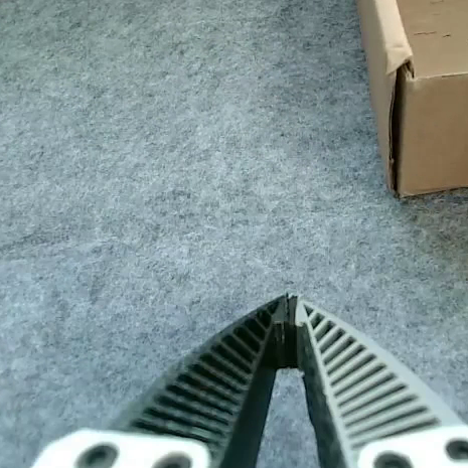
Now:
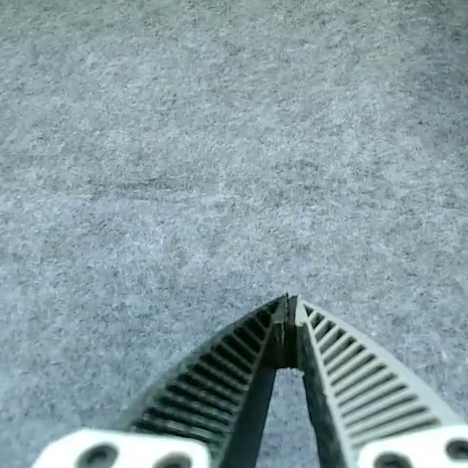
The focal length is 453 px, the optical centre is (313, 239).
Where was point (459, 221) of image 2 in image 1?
[327, 223]
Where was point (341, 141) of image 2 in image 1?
[210, 165]
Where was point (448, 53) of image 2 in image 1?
[301, 64]
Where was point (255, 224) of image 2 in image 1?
[134, 263]
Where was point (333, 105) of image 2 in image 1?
[199, 131]
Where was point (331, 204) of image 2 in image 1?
[207, 229]
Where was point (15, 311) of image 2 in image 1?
out of view
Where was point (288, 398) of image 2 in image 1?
hidden
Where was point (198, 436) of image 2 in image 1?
on the gripper
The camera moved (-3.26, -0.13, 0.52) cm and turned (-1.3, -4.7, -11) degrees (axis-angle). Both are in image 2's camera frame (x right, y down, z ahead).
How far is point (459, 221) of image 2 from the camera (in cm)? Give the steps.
Match in image 1: (327, 223)
Lens distortion: small
With the camera's turn undone = (327, 223) rotated by (1.3, 4.7, 11) degrees = (368, 219)
Disparity in x = 368 − 459 = -91 px
Pixels from centre = 368 − 313 = 55 px
Depth = (focal length × move right − pixels from centre × move ahead) / disparity = (453 × (-3.26) − 55 × 0.52) / (-91) = (-1476.78 − 28.6) / (-91) = -1505.38 / (-91) = 16.5 cm
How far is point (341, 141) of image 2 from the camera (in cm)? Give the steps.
Match in image 1: (210, 165)
Lens distortion: small
With the camera's turn undone = (210, 165) rotated by (1.3, 4.7, 11) degrees = (265, 141)
Disparity in x = 265 − 341 = -76 px
Pixels from centre = 265 − 313 = -48 px
Depth = (focal length × move right − pixels from centre × move ahead) / disparity = (453 × (-3.26) − (-48) × 0.52) / (-76) = (-1476.78 − (-24.96)) / (-76) = -1451.82 / (-76) = 19.1 cm
